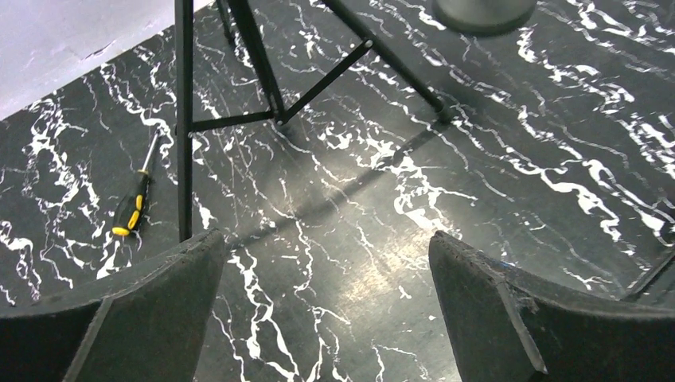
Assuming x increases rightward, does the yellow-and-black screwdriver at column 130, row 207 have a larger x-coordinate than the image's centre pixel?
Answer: no
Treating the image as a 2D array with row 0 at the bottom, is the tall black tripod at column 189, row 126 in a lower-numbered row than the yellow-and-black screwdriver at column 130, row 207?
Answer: no
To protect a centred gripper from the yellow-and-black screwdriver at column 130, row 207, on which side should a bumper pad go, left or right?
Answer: left
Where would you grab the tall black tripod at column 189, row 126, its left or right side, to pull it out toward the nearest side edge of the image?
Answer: left
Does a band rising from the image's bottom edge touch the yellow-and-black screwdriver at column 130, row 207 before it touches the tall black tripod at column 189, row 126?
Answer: yes
